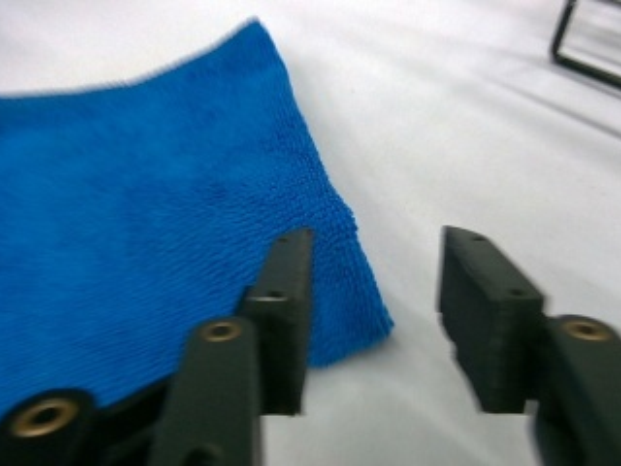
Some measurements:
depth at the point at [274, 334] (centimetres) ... 7.0
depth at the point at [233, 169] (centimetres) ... 16.5
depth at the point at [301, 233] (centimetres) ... 9.7
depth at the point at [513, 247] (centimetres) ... 14.4
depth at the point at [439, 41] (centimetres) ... 20.0
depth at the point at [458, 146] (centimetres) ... 16.8
